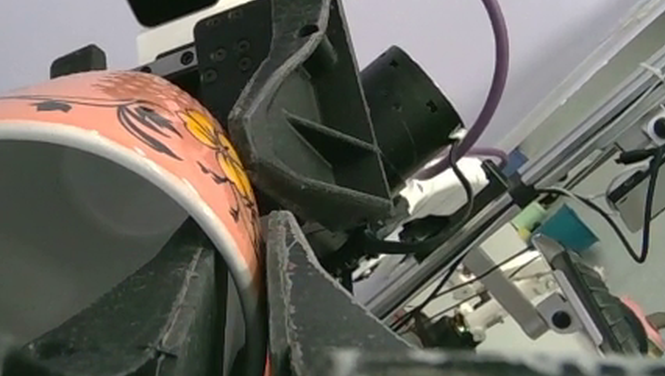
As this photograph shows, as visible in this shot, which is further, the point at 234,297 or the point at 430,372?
the point at 234,297

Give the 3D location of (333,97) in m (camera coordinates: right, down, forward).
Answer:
(0.000, -0.032, 0.239)

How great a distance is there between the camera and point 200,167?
0.121 meters

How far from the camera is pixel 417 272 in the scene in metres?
0.779

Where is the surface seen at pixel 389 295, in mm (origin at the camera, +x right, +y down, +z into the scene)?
(64, 124, 805)

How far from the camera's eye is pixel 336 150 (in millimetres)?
222

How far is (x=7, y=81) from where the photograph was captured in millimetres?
753

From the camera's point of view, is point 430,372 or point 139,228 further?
point 139,228

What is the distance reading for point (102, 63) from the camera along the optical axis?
0.268 metres

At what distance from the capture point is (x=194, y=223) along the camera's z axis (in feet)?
0.400

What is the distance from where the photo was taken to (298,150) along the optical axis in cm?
19.7

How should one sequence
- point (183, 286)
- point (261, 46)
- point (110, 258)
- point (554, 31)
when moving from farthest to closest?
point (554, 31) > point (261, 46) > point (110, 258) > point (183, 286)

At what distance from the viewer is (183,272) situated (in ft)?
0.327

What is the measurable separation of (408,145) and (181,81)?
0.111 metres

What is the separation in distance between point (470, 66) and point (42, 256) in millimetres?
775

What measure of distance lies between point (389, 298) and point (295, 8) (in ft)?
1.989

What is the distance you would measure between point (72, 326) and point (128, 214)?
0.118 meters

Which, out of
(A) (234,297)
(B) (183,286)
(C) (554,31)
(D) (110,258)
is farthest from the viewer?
(C) (554,31)

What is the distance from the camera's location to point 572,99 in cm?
91.8

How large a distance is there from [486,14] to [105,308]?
32.76 inches

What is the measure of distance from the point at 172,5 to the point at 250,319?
207mm

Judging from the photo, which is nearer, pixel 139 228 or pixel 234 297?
pixel 234 297

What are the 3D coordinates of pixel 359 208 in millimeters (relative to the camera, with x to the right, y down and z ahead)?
(8, 6, 212)
